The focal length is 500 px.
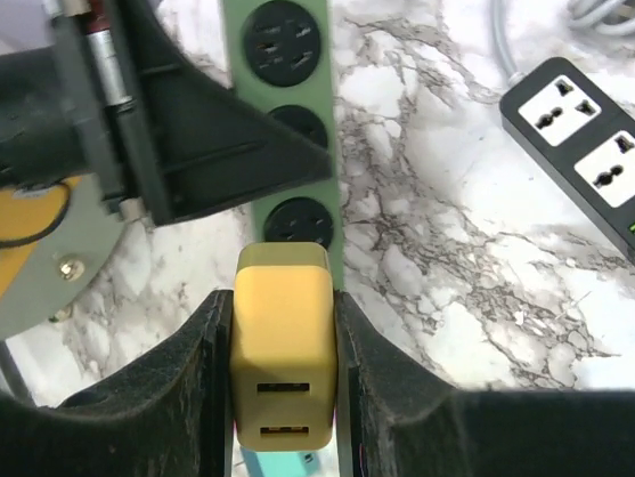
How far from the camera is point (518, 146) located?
34.1 cm

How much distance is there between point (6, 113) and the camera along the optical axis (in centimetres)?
19.1

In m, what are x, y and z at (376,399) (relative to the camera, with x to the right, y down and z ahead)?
(0.008, 0.023, 0.069)

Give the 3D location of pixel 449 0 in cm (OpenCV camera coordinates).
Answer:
(10.1, -18.1, 37.7)

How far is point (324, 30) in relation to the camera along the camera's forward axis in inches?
8.59

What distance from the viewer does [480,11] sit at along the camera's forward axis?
1.201 feet

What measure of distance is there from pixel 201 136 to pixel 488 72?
0.781 feet

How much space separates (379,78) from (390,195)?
3.81 inches

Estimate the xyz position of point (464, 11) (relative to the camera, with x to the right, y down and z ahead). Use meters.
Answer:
(0.110, -0.169, 0.371)

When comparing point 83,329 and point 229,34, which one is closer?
point 229,34

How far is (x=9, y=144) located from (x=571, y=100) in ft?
0.99

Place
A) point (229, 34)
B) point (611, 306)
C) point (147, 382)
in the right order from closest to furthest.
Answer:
point (147, 382)
point (229, 34)
point (611, 306)

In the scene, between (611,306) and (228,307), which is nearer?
(228,307)

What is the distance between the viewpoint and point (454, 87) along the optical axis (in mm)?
366

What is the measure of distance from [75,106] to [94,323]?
350 mm

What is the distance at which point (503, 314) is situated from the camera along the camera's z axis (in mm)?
328

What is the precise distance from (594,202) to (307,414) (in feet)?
0.81

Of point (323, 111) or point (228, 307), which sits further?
point (323, 111)

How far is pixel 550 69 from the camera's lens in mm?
310

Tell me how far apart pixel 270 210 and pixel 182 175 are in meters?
0.05

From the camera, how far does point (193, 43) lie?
48.3 centimetres

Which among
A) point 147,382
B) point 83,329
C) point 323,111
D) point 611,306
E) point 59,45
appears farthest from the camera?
point 83,329

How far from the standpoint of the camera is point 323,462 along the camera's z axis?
364mm
